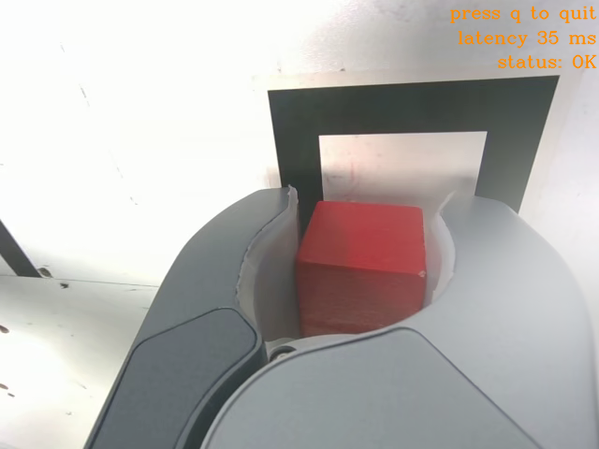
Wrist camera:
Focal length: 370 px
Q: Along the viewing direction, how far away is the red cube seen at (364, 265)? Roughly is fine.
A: The range from the camera to the red cube seen at (364, 265) is 112 millimeters.
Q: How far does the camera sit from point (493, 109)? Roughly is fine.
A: The picture puts point (493, 109) at a depth of 125 millimeters.
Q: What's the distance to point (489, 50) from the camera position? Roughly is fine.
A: Relative to the camera, point (489, 50) sits at a depth of 115 millimeters.
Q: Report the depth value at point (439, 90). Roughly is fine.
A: Point (439, 90) appears at a camera distance of 125 millimeters.
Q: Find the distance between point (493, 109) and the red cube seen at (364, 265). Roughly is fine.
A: The distance from point (493, 109) to the red cube seen at (364, 265) is 72 millimeters.
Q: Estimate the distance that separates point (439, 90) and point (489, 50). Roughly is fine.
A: As the crow flies, point (439, 90) to point (489, 50) is 18 millimeters.
